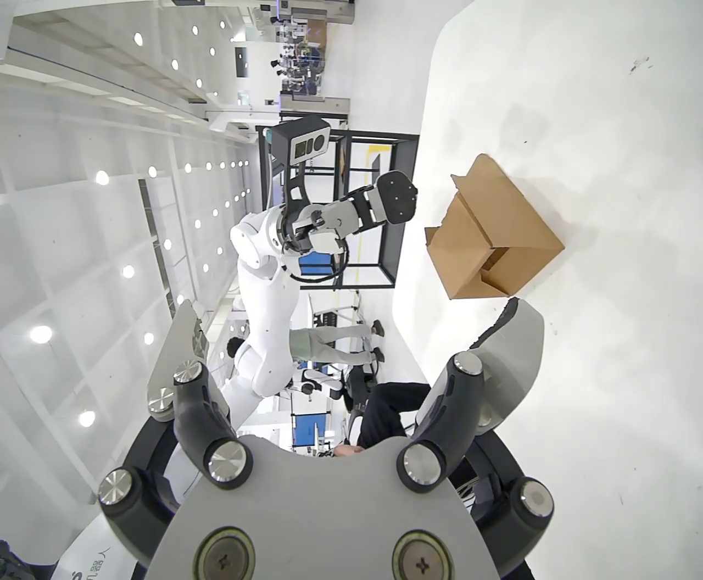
Input: Give me the width of the carton at (493,235), please. I need it in mm. Reply in plain English.
Output: Measured across, the carton at (493,235) comes to 122 millimeters.
